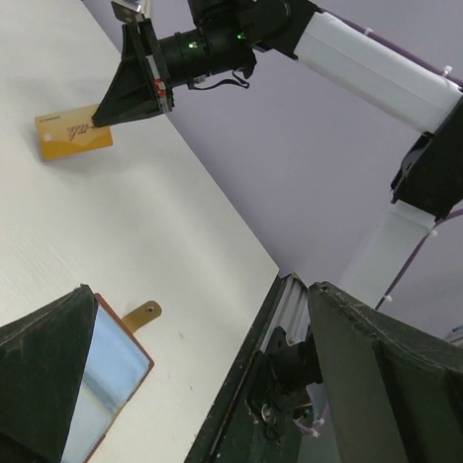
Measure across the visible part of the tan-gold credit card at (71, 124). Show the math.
Actual size ≈ 5.2 cm
Endpoints: (68, 110), (78, 152)
Size in the image = √((78 − 68)² + (152 − 110)²) = 43 px
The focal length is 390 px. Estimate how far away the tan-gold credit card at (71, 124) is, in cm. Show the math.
Depth = focal length × actual size ÷ size in the image = 390 × 5.2 ÷ 43 = 47.2 cm
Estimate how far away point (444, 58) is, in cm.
63.6
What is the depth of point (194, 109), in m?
0.829
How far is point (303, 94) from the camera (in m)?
0.747
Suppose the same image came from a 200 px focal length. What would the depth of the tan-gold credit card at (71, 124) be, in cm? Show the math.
Depth = focal length × actual size ÷ size in the image = 200 × 5.2 ÷ 43 = 24.2 cm
